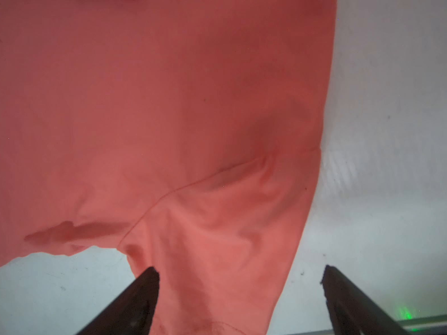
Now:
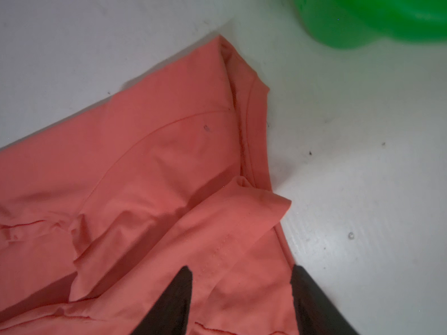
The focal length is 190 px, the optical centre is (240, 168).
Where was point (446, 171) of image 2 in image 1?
out of view
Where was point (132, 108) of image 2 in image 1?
out of view
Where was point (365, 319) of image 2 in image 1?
[371, 48]
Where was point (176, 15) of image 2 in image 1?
out of view
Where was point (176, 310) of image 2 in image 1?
on the gripper
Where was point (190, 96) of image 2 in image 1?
out of view
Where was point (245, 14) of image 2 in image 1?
out of view
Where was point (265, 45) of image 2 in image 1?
out of view
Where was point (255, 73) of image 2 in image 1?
out of view
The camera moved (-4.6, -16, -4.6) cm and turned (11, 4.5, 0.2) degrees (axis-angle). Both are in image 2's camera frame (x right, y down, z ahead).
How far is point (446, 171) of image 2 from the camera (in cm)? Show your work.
Same point in image 1: out of view, so can't triangulate
Depth ~ 14.3 cm
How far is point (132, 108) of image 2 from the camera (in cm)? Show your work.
Same point in image 1: out of view, so can't triangulate
Depth ~ 15.4 cm
